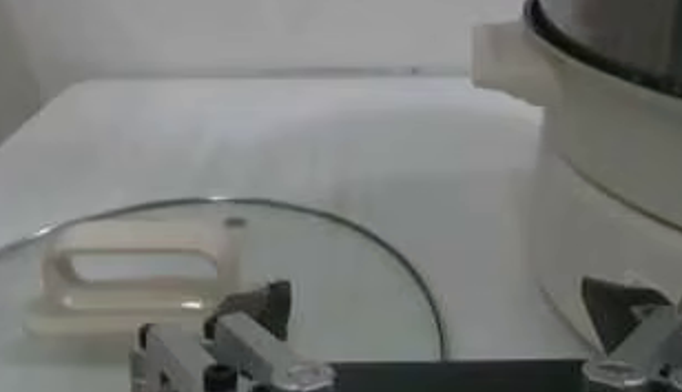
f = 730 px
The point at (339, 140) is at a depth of 0.582m.
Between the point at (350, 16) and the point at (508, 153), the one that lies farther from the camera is the point at (350, 16).
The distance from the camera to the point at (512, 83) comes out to 0.342m.
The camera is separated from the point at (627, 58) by 0.275m.
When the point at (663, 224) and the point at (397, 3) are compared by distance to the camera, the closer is the point at (663, 224).
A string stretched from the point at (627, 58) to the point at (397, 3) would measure 0.430m.
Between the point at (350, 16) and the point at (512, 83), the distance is 0.376m.
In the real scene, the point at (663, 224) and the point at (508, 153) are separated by 0.262m, point to point.
